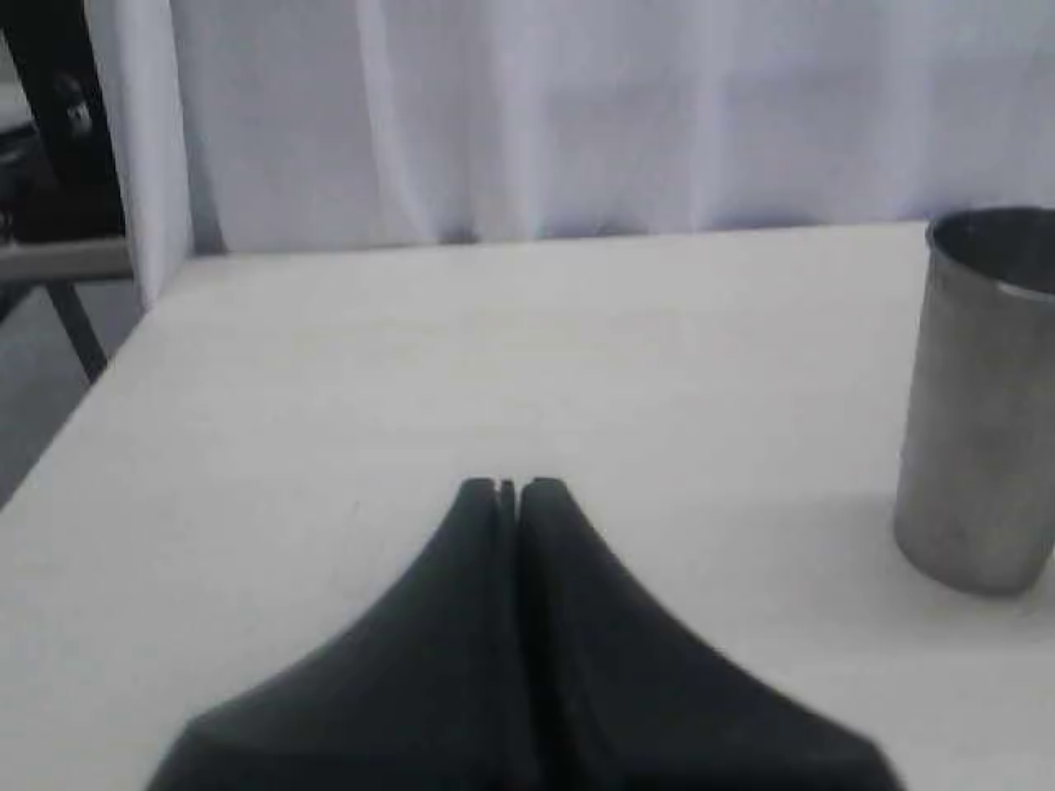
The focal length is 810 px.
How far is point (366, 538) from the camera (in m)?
0.388
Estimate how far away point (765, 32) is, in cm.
61.0
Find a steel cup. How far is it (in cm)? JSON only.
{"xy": [981, 412], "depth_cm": 30.8}
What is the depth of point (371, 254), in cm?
67.5
